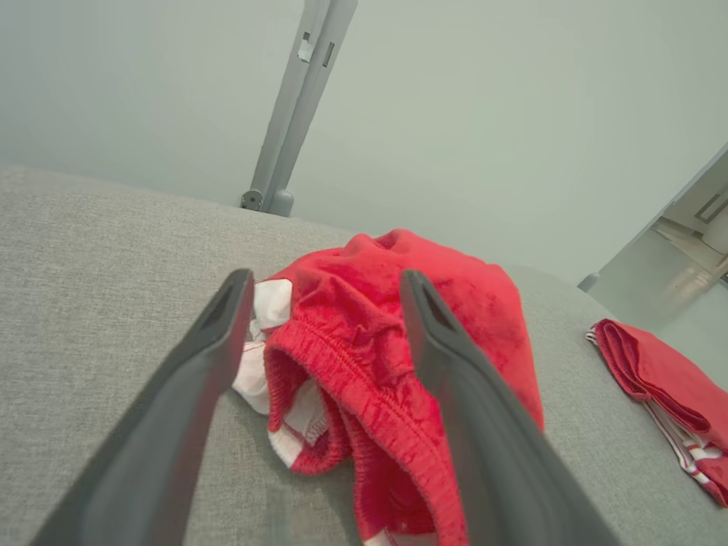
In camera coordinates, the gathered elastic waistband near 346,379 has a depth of 157 millimeters.
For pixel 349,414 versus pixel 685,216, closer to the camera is pixel 349,414.
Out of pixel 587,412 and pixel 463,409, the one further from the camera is pixel 587,412.
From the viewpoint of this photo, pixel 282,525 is 162 millimeters away.
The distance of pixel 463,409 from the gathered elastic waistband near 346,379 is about 91 millimeters.
